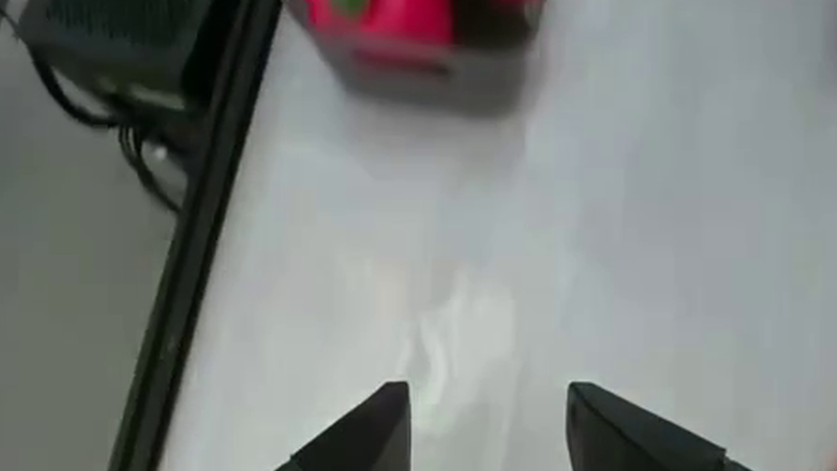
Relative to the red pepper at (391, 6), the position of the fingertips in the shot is lower.
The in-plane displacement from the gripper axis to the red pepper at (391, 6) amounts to 3.6 cm to the left and 9.9 cm up.
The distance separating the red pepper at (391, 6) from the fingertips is 27.4 cm.
